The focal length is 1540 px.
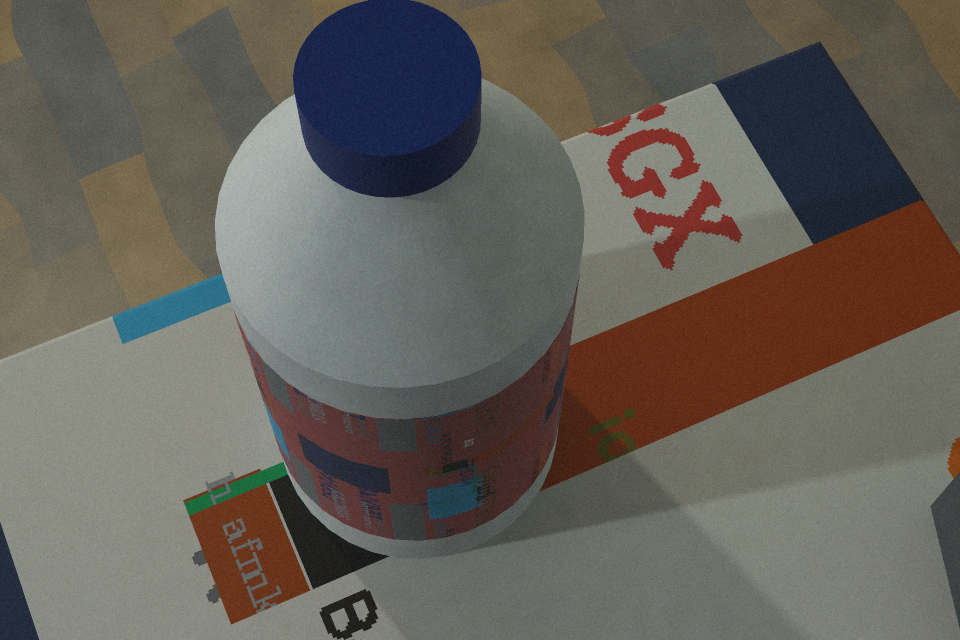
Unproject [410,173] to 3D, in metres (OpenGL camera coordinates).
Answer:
(-0.011, 0.023, -0.245)

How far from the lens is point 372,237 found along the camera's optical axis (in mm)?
259

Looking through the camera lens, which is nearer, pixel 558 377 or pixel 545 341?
pixel 545 341

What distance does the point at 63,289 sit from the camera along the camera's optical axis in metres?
1.171

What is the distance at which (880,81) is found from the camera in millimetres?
1254

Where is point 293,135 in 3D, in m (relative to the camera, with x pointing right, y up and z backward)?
(-0.032, 0.032, -0.268)

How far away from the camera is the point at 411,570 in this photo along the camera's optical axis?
368mm

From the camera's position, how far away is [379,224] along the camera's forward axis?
25.7 centimetres

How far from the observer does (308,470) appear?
13.26 inches

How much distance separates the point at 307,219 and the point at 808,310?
0.177m

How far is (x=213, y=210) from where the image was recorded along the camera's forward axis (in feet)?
3.940

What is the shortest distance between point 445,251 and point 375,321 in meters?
0.018

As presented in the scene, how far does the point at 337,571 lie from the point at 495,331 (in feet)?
0.386

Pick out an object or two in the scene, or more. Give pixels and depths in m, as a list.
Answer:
- bottle (405, 282): 0.263 m

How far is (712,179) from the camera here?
1.360 feet

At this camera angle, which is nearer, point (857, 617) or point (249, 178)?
point (249, 178)

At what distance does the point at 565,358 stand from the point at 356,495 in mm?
55

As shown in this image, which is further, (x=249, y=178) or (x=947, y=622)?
(x=947, y=622)
